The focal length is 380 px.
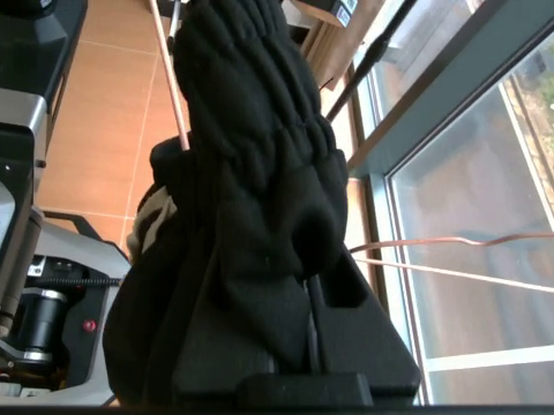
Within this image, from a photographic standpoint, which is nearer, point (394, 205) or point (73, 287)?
point (73, 287)

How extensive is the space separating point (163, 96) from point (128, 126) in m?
0.22

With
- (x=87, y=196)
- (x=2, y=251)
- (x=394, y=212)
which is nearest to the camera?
(x=2, y=251)

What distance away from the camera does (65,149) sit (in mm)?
1308

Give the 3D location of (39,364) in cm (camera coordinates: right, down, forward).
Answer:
(-57.5, 38.3, 84.3)

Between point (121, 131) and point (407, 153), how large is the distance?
1215mm

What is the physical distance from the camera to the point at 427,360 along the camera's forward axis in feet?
4.73

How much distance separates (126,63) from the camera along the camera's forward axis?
1558 millimetres

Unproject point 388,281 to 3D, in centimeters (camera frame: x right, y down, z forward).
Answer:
(43.9, 29.7, 152.0)

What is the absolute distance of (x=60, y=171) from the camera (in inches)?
49.96

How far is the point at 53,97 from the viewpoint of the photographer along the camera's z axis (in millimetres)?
455

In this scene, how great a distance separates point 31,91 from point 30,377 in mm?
770

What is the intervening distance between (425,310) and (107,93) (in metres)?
1.55

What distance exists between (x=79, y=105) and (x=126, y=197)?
45.3 centimetres

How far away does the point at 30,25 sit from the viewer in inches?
18.15

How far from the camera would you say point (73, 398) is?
795mm

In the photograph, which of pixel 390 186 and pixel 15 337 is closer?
pixel 15 337

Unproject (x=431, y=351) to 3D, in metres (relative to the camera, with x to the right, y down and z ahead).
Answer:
(0.578, 0.543, 1.450)

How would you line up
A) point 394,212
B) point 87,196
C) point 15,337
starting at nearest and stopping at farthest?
1. point 15,337
2. point 87,196
3. point 394,212

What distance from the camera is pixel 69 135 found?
1336 millimetres

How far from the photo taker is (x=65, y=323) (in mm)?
874

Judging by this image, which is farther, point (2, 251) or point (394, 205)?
point (394, 205)

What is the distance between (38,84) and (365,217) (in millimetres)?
1443
